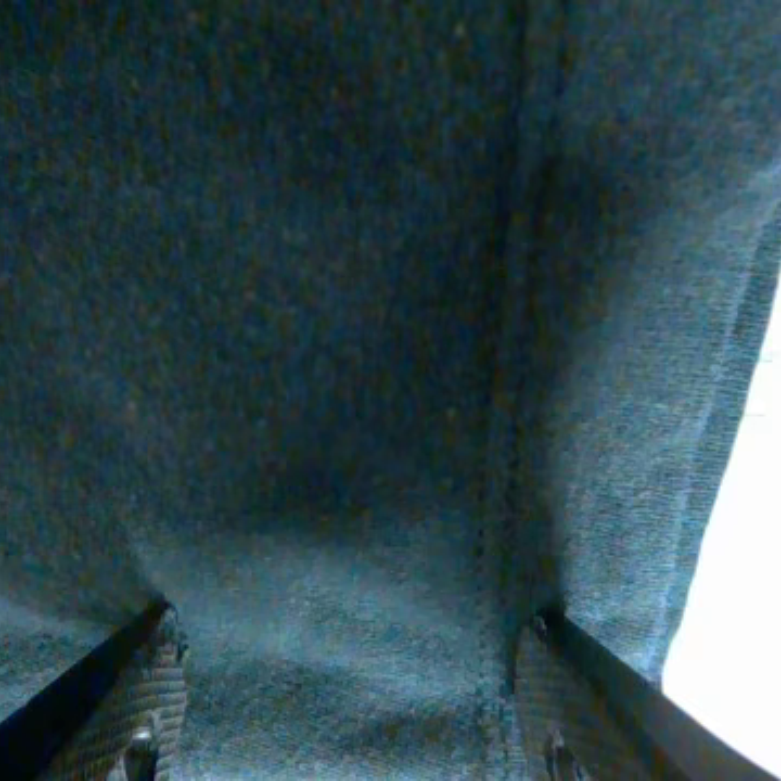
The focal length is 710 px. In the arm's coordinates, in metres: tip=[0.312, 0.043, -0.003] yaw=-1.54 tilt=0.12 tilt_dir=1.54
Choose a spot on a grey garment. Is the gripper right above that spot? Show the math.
Grey garment: pixel (218, 304)
Going straight down, the gripper lands at: (351, 631)
Error right in the image: about -0.017 m
Error up in the image: about 0.047 m
Image right, in the arm's axes = (cos(yaw), sin(yaw)) = (cos(-1.54), sin(-1.54)) = (0.031, -1.000)
Image up, in the arm's axes = (-sin(yaw), cos(yaw)) = (1.000, 0.031)
Move = error right * image right + error up * image up = -0.017 * (0.031, -1.000) + 0.047 * (1.000, 0.031) = (0.046, 0.018) m
New position = tip + move = (0.312, 0.043) + (0.046, 0.018) = (0.358, 0.061) m
Distance to move = sqrt(0.046^2 + 0.018^2) = 0.049 m
Lined up (within 0.02 m)? 0.049 >= 0.02, so no
